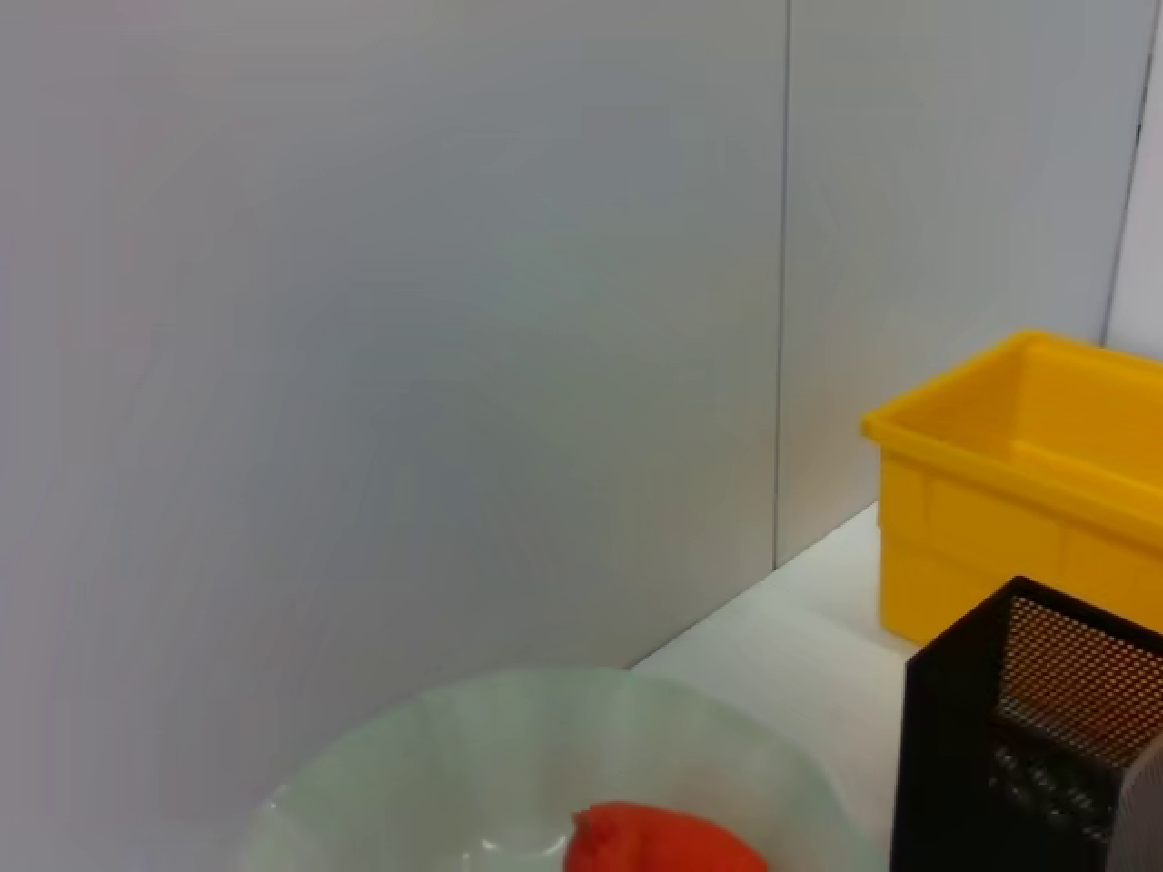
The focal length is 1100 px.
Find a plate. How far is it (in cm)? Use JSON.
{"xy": [546, 745], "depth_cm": 43.6}
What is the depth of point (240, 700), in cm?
38.1
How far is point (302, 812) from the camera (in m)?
0.40
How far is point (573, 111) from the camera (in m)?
0.40
